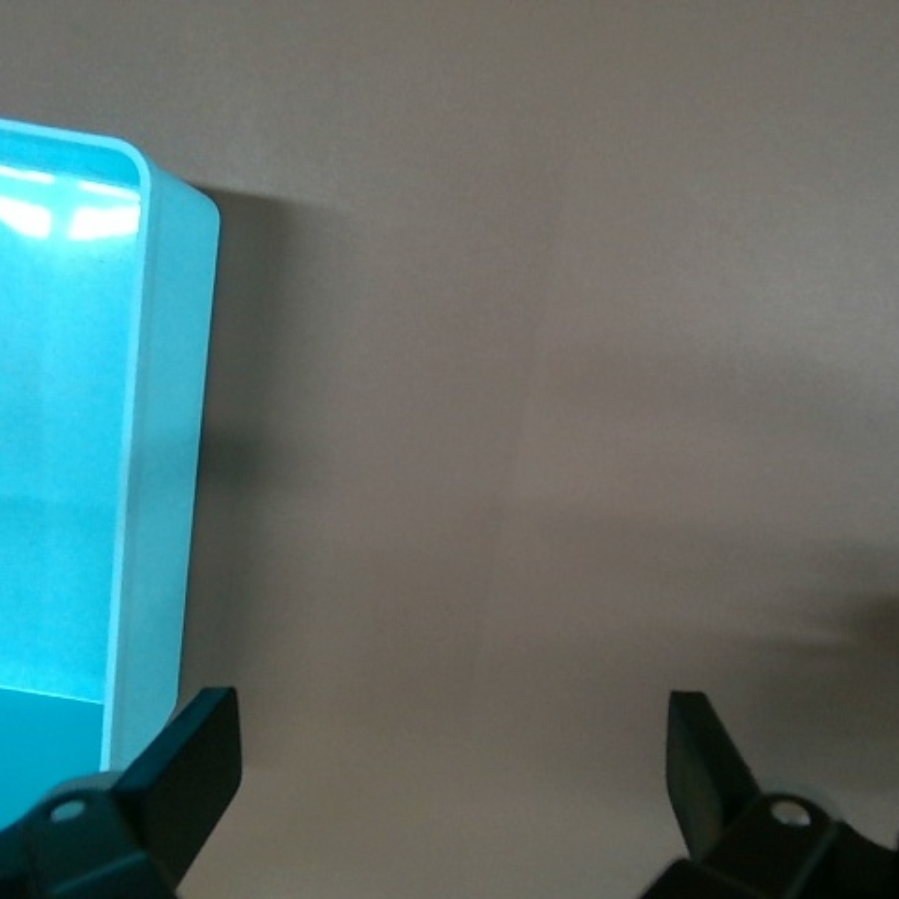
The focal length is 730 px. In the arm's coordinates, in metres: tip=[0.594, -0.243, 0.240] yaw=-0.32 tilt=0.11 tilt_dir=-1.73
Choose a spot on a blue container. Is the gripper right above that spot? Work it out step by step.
Blue container: at (53, 261)
Going straight down, the gripper lands at: (472, 483)
Gap right in the picture ≈ -0.215 m
Gap up in the picture ≈ 0.125 m
Picture right, in the arm's axes = (cos(yaw), sin(yaw)) = (cos(-0.32), sin(-0.32)) = (0.949, -0.315)
Picture up, in the arm's axes = (-sin(yaw), cos(yaw)) = (0.315, 0.949)
Move = gap right * picture right + gap up * picture up = -0.215 * (0.949, -0.315) + 0.125 * (0.315, 0.949) = (-0.165, 0.186) m
Goal = tip + move = (0.594, -0.243) + (-0.165, 0.186) = (0.429, -0.057) m
Length of the move = sqrt((-0.165)^2 + 0.186^2) = 0.249 m
Lined up (within 0.02 m)? 0.249 >= 0.02, so no
